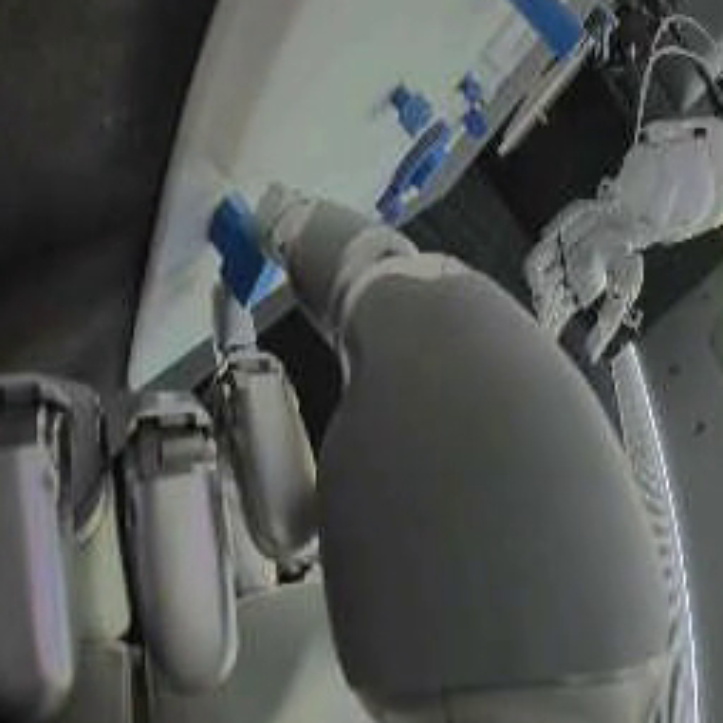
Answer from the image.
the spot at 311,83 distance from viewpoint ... 10 cm
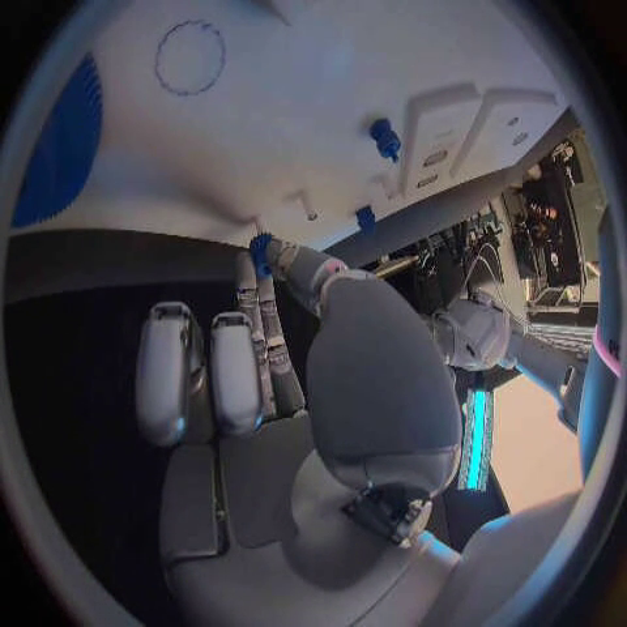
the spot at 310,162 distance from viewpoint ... 10 cm
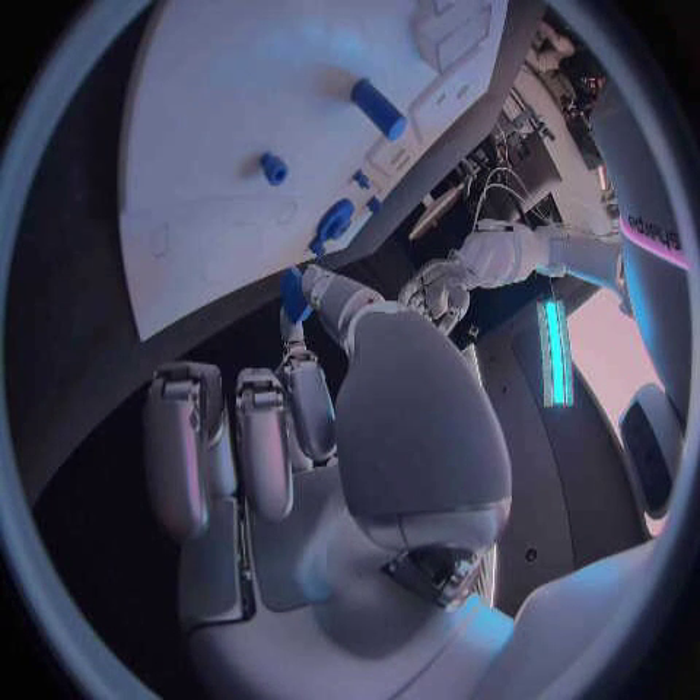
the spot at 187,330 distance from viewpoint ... 19 cm
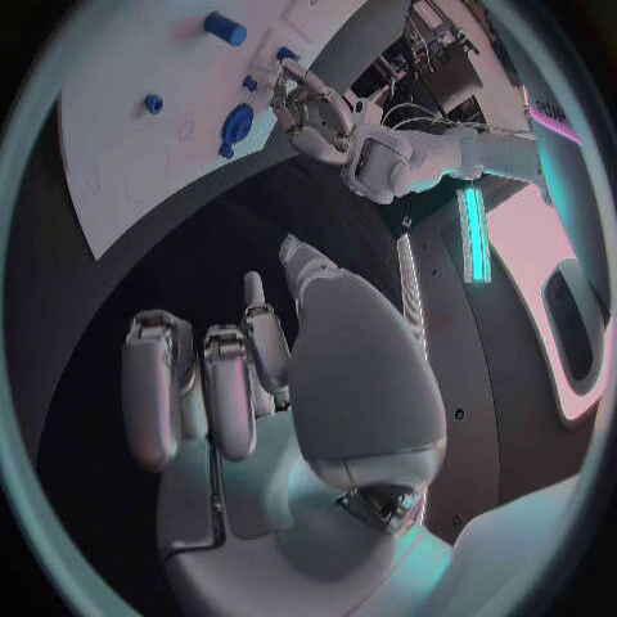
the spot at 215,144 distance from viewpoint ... 21 cm
